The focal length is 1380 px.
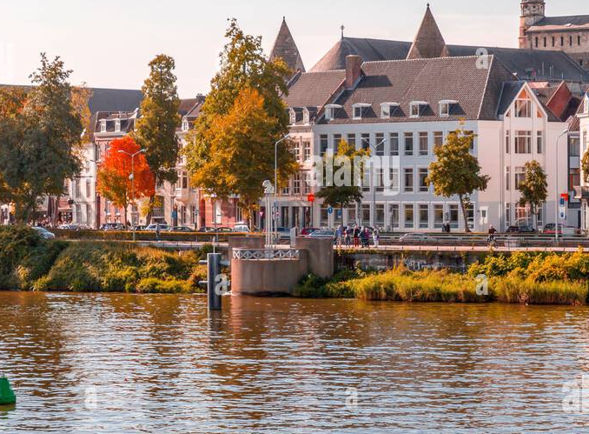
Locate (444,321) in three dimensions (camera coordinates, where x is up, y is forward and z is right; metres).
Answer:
(-4.97, 65.65, 7.13)

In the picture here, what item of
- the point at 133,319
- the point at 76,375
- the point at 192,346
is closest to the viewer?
the point at 76,375

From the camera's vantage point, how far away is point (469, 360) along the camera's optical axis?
165ft

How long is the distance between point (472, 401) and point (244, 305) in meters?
36.1

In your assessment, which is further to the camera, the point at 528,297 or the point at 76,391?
the point at 528,297

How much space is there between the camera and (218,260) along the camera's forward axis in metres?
75.1

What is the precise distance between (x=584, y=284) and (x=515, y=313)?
20.1 feet

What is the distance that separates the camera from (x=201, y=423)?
37.6m

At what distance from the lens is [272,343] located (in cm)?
5626

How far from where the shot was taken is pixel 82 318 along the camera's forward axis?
228 ft

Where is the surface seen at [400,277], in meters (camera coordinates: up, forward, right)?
(-3.50, 79.32, 6.12)

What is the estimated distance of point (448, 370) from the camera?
156 feet

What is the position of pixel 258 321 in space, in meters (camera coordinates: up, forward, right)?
(-5.01, 66.58, -1.73)

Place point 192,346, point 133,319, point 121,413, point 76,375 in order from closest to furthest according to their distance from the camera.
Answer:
point 121,413 < point 76,375 < point 192,346 < point 133,319

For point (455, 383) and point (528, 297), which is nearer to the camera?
point (455, 383)

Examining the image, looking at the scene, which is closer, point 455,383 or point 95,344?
point 455,383

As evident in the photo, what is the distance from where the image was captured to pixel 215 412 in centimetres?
3930

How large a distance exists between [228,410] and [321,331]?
70.8 ft

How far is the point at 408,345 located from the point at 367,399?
1427 cm

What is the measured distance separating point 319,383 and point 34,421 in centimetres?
1003

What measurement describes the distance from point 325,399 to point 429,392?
3.56m

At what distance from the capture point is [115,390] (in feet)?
143

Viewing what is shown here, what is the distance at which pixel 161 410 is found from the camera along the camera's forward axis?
3987 cm
